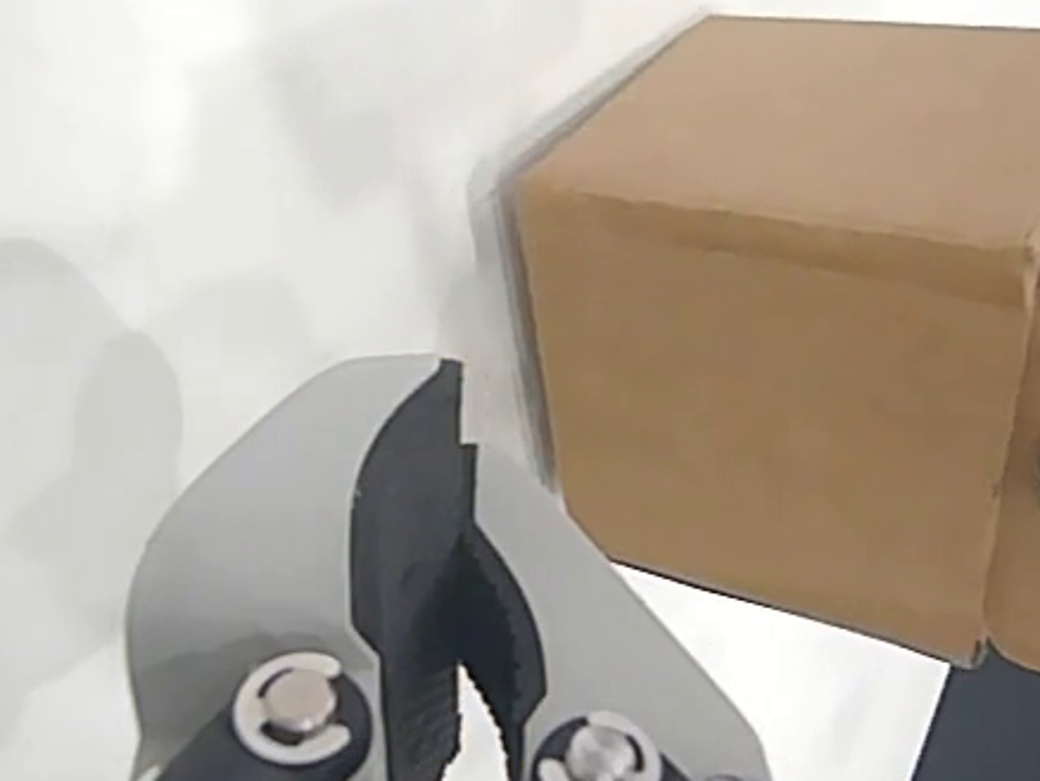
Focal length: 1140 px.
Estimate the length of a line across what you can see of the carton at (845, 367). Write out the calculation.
Physical span ≈ 10.9 cm
Opposite edges: (833, 628), (861, 23)
Span in pixels = √((861 − 833)² + (628 − 23)²) = 606 px
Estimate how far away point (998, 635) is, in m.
0.189
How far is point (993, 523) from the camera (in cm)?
17.5
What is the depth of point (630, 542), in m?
0.221
